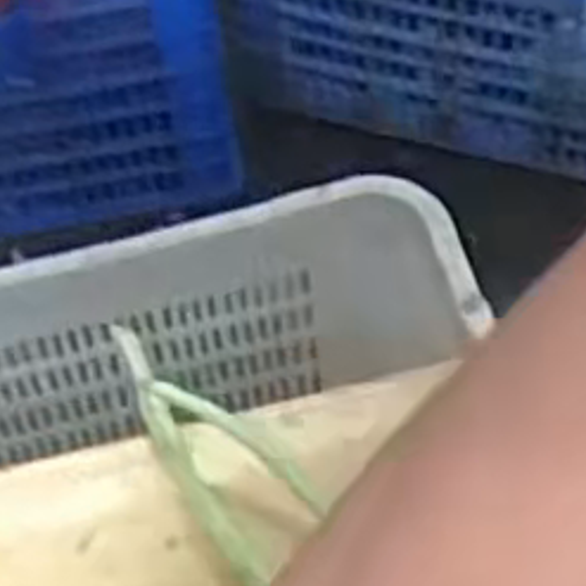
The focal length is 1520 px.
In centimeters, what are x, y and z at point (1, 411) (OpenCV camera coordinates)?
(-25.5, 10.2, 135.2)

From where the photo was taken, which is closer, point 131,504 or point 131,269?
point 131,504

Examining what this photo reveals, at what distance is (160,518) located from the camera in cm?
61.8

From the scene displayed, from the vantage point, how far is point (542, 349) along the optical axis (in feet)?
1.024

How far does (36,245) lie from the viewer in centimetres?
162.5

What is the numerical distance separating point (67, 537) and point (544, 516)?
0.329 metres

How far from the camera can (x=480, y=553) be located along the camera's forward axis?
0.329 meters

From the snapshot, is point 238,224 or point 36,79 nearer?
point 238,224

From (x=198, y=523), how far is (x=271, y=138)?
1.088m

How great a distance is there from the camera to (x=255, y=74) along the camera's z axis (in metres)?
1.606

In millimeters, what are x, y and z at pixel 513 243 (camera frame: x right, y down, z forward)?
(283, -64, 1951)

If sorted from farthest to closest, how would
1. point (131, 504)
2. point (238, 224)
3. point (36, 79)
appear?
point (36, 79), point (238, 224), point (131, 504)

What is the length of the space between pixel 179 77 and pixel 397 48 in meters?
0.239

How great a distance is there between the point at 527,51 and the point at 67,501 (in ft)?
3.141

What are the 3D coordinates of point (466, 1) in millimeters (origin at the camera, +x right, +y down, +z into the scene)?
(165, -277, 1422)

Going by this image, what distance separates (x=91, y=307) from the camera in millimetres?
1268

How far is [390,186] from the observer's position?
125.1 cm

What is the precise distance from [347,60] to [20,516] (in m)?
1.027

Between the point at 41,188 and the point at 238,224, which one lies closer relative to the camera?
the point at 238,224

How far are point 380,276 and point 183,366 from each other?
0.213m

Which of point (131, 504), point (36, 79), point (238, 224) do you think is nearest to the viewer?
point (131, 504)

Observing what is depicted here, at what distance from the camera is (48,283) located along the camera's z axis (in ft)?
4.054

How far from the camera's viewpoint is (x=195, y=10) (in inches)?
54.58
